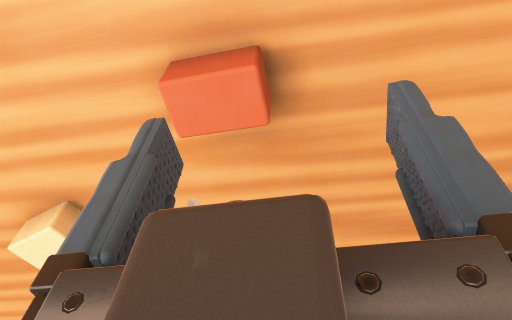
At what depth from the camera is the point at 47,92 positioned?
37.0 centimetres

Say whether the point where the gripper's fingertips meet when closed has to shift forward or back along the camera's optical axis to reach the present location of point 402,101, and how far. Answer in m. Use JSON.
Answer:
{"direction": "back", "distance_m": 0.029}

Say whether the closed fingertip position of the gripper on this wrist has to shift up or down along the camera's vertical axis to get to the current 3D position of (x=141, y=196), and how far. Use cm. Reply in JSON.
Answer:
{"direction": "down", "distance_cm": 2.7}

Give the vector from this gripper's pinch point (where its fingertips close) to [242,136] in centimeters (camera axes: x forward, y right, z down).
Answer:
(23.5, -2.4, -1.2)

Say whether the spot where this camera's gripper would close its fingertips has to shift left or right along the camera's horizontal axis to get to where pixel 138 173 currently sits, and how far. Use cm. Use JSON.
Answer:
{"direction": "left", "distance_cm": 5.1}

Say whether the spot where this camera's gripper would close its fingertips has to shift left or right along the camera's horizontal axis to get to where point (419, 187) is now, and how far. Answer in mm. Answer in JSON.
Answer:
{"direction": "right", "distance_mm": 45}

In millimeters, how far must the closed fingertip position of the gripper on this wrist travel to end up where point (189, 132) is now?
189

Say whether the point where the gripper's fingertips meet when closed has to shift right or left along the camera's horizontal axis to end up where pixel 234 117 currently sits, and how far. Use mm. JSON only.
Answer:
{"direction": "left", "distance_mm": 28}

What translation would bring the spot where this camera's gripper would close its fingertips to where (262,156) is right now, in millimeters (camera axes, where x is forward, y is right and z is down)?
(251, -1, 10)

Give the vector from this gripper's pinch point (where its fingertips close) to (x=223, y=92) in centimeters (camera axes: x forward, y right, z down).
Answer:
(14.7, -3.7, -4.4)

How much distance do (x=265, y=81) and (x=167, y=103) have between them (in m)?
0.09

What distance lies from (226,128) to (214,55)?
0.07 meters

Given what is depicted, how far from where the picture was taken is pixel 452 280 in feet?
0.21

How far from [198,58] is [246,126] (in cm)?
7.8

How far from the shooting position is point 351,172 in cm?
41.7

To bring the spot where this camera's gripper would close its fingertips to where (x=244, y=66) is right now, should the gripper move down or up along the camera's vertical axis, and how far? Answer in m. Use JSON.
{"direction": "up", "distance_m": 0.063}

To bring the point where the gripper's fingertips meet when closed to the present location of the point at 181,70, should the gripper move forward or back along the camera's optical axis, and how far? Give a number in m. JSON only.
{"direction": "forward", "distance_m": 0.156}

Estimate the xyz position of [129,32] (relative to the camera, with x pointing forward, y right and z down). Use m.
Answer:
(0.326, -0.117, -0.118)

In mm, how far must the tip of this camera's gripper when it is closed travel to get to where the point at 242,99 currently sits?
156

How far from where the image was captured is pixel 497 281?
0.06 meters
